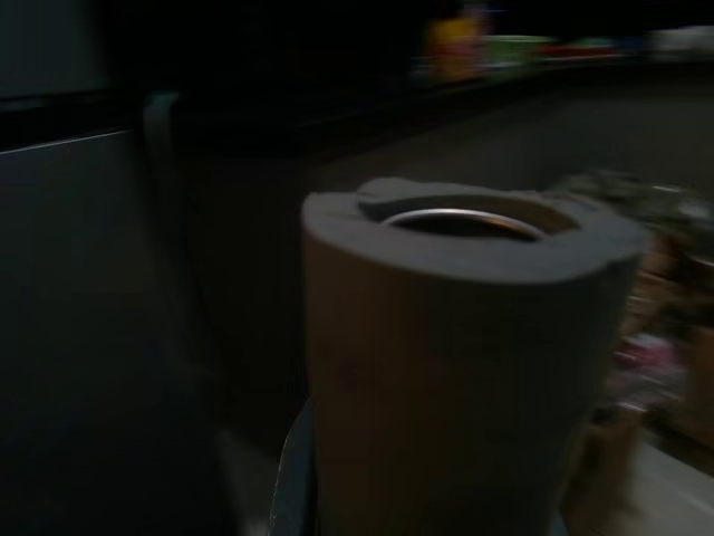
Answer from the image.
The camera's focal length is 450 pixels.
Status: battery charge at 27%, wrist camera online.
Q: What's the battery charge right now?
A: The battery charge is 27%.
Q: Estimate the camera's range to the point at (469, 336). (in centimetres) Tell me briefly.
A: Depth: 6.0 centimeters.
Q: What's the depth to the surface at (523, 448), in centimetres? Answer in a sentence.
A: The surface at (523, 448) sits about 6.8 centimeters away.
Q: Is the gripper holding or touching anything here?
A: No gripper fingers are clearly visible, so I can't tell whether it is holding or touching anything.
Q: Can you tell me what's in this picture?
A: A dim, blurry indoor view shows a thick brownish cylinder with a hollow top close to the camera, with a dark flat surface on the left, colourful items at the top and clutter on the right.
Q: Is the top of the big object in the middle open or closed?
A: Open, with a hollow centre
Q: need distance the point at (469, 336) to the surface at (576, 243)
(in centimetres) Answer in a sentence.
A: My estimate is 2.3 centimeters.
